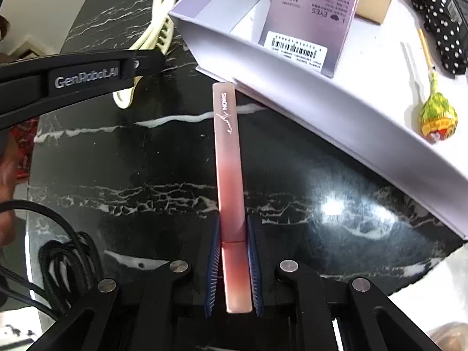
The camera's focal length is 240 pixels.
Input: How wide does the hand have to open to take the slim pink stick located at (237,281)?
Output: 1.3 cm
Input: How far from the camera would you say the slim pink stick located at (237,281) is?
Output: 11.1 cm
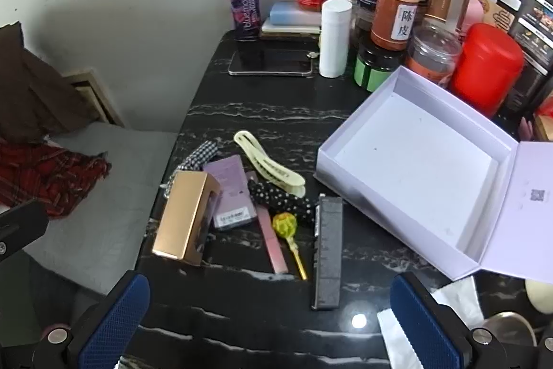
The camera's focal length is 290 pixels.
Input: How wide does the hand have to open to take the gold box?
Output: 5.3 cm
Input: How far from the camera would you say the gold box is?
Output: 29.8 cm
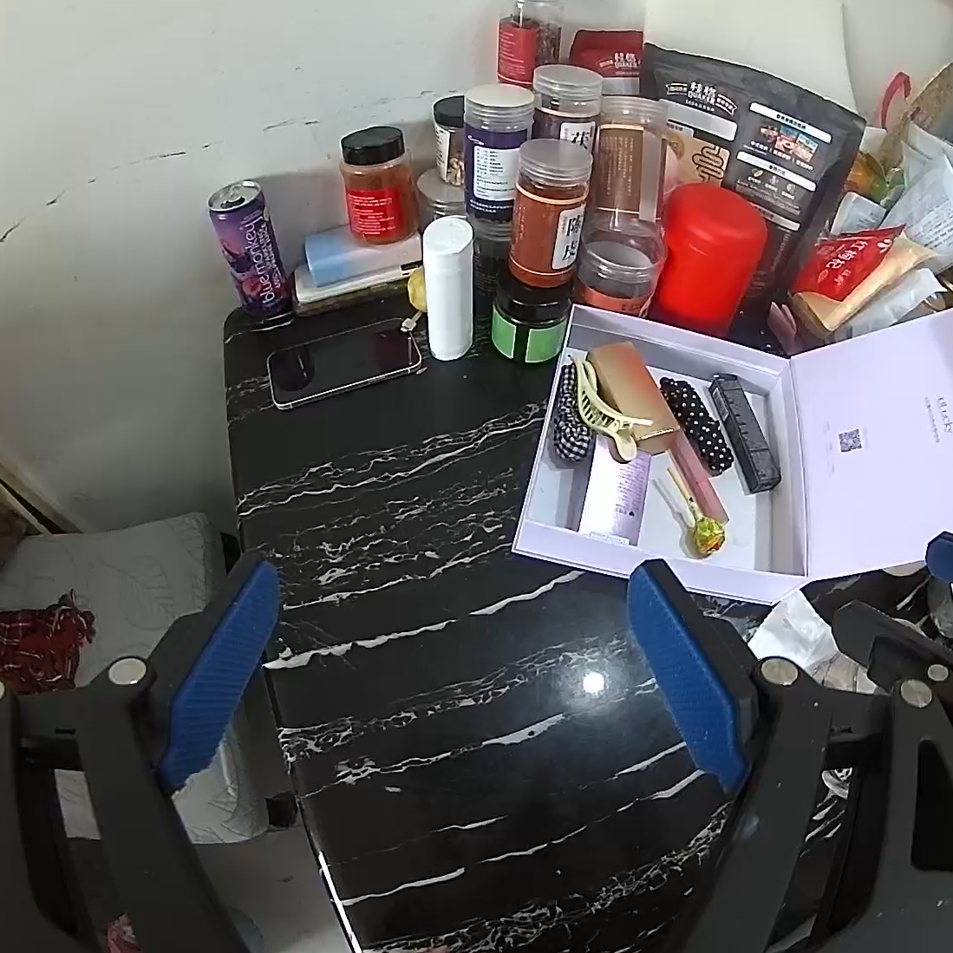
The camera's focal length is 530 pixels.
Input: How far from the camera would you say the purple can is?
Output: 44.5 cm
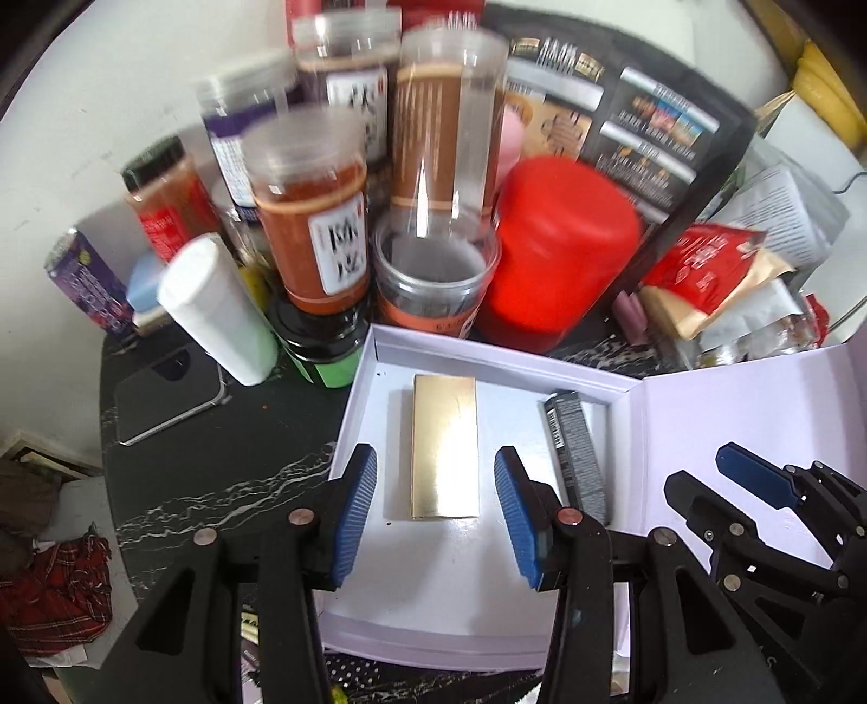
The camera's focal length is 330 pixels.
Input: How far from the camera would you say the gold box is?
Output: 22.8 cm
